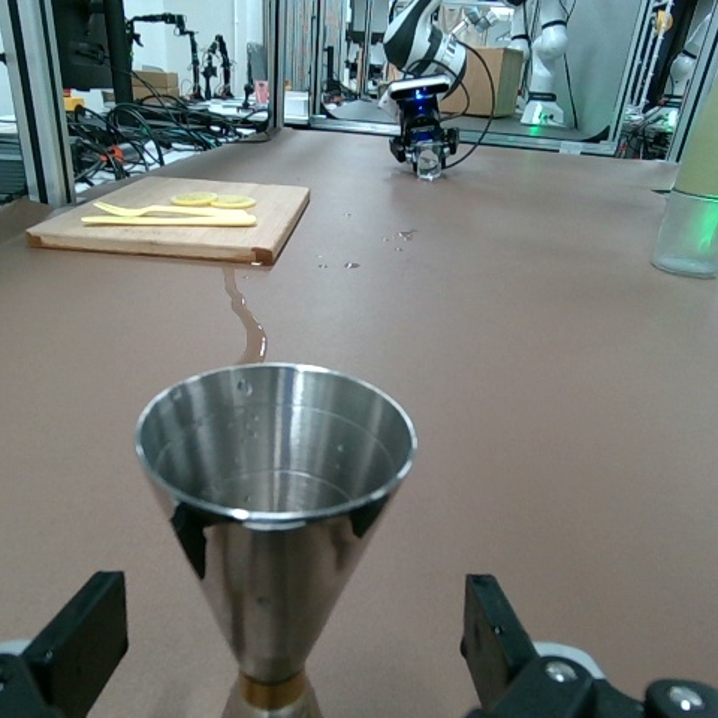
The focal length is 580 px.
what is distance of the steel jigger at pixel 275,524 to the camera
(in millimeters) No need to be exact.
Answer:
The depth is 86 mm.
To aim at the steel jigger at pixel 275,524, must I shift up or down in what my camera sees?
Answer:
Move up in the image.
